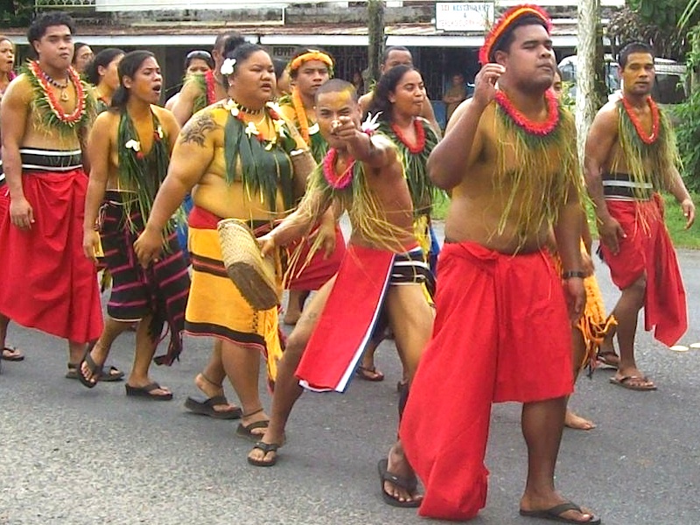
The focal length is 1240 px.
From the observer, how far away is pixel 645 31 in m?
20.5

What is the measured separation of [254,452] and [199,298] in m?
0.86

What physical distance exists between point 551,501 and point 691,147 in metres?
9.53

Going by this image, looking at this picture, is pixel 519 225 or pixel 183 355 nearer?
pixel 519 225

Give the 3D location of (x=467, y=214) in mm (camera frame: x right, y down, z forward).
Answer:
(447, -181, 4688)

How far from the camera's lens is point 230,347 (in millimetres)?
5871

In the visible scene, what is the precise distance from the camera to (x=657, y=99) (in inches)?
797

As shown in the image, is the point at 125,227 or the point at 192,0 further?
the point at 192,0

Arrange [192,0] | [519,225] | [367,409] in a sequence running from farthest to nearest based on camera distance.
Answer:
[192,0], [367,409], [519,225]

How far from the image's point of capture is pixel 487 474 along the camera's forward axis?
15.5 ft

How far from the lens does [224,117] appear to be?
5906 millimetres

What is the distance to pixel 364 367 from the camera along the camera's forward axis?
23.7 ft

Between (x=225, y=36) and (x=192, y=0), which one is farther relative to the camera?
(x=192, y=0)

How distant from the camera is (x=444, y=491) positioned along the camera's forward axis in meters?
4.53

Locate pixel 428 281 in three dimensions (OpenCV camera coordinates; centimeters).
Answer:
(34, 8, 538)

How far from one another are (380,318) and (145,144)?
2182mm

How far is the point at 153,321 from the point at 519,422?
80.8 inches

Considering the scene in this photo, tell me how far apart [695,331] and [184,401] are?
11.9 feet

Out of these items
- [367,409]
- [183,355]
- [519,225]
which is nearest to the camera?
[519,225]

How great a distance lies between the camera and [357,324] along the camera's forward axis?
511 centimetres

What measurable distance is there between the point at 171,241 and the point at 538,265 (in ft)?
8.66

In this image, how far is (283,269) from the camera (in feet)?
20.0

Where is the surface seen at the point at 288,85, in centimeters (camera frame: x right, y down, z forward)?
(-44, -126, 877)
